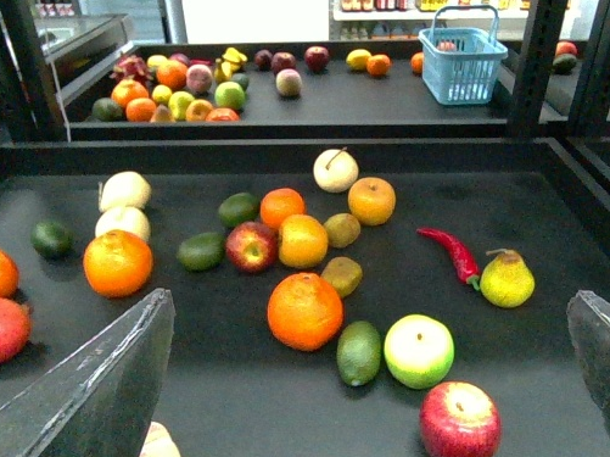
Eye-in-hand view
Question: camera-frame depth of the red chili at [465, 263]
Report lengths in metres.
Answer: Maybe 0.750 m.

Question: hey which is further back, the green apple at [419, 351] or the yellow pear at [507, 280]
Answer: I'd go with the yellow pear.

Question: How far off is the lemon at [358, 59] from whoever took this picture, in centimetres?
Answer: 181.2 cm.

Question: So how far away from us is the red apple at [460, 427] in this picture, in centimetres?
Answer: Roughly 47.1 cm from the viewpoint.

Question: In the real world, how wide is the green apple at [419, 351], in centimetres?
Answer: Around 8.4 cm across.

